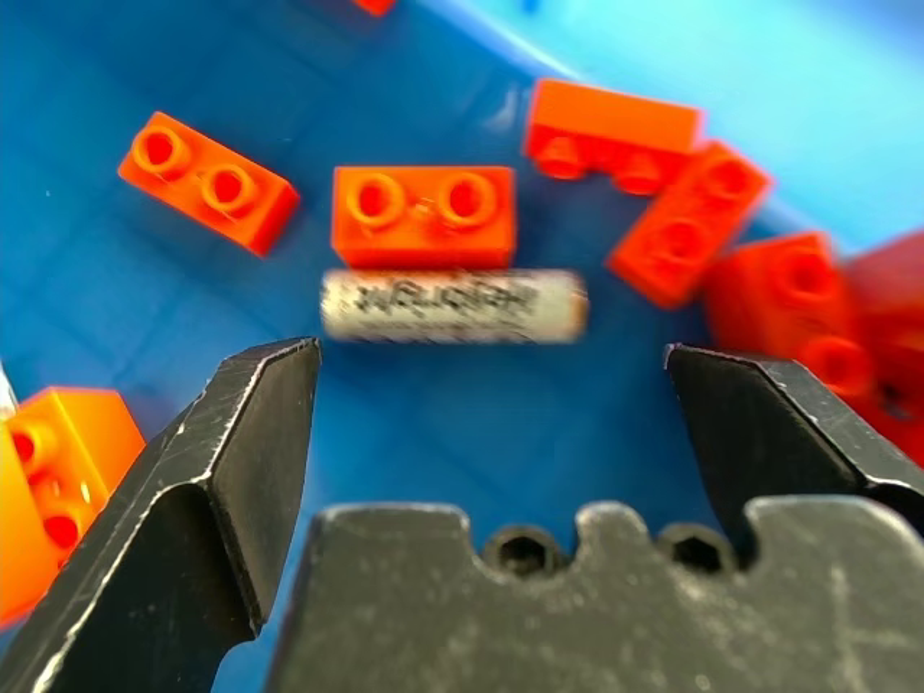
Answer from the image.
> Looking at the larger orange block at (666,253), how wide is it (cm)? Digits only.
1.5
